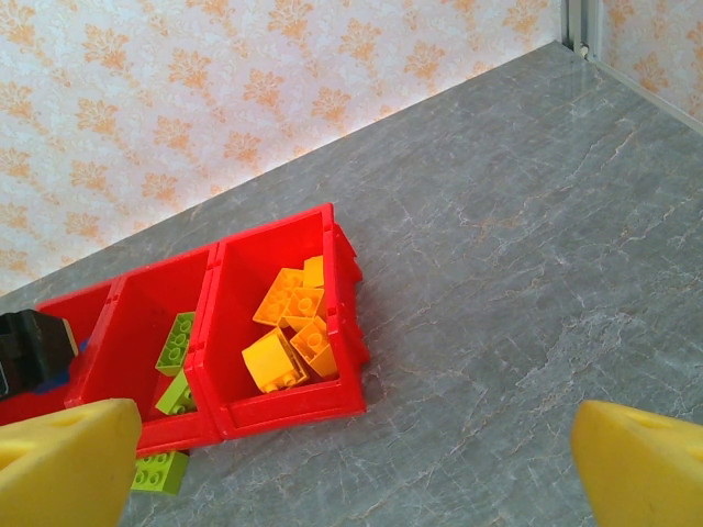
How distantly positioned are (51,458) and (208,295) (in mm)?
300

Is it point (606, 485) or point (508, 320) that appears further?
point (508, 320)

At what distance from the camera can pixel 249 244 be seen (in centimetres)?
40.1

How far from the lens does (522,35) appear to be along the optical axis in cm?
58.4

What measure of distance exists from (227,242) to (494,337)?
250 mm

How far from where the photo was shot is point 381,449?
12.49 inches

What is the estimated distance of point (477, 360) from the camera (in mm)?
333

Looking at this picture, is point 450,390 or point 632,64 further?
point 632,64

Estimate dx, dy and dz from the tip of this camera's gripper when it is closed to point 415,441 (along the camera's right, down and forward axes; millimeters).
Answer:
(43, 97, 218)

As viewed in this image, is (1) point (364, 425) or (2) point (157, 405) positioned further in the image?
(2) point (157, 405)

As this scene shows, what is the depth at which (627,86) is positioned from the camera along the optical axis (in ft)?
1.519

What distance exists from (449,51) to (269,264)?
15.62 inches

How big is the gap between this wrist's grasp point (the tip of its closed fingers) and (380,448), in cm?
24.8

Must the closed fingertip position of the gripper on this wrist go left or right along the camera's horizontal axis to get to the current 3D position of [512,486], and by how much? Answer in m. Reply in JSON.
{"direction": "right", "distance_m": 0.099}

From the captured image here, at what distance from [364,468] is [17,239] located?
2.180ft

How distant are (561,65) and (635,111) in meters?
0.134

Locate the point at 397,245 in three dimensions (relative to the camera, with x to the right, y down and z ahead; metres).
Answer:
(0.042, -0.015, 0.440)

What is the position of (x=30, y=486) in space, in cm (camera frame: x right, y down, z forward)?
(-4.8, 3.4, 6.3)

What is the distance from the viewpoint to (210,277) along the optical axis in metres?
0.373

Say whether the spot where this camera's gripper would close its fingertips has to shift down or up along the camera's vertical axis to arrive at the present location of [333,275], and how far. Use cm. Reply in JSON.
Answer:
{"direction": "up", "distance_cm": 2.4}

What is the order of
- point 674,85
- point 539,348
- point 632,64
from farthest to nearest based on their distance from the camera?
point 632,64 > point 674,85 > point 539,348

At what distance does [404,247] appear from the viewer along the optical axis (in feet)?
1.424

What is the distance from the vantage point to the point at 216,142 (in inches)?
24.16

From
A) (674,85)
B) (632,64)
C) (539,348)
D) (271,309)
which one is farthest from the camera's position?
(632,64)

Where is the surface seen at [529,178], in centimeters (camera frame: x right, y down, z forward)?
(17.5, -8.2, 43.1)

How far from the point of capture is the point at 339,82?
0.588 meters

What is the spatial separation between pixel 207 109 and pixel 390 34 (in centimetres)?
26.4
